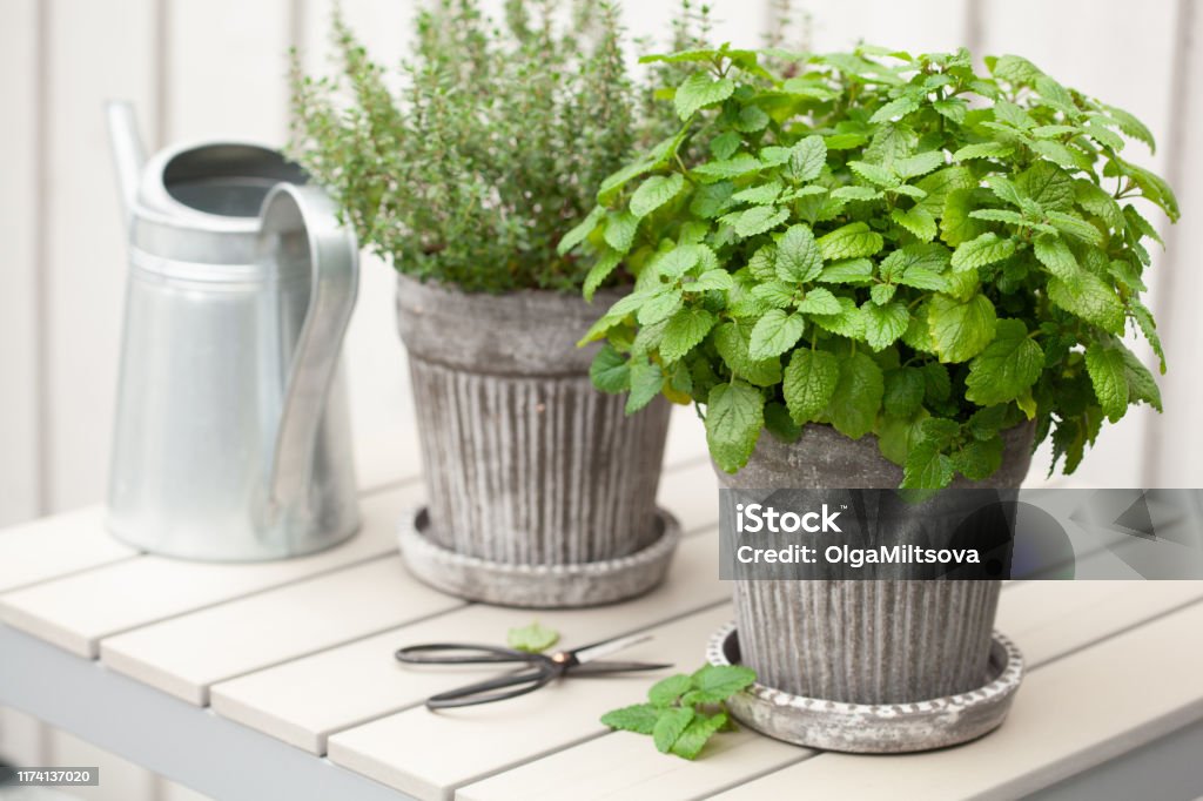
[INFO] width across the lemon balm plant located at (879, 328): 0.32 meters
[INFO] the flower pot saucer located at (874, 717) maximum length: 0.13 meters
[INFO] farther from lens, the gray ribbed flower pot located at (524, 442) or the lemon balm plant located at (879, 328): the gray ribbed flower pot
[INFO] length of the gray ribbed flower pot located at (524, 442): 0.19 meters
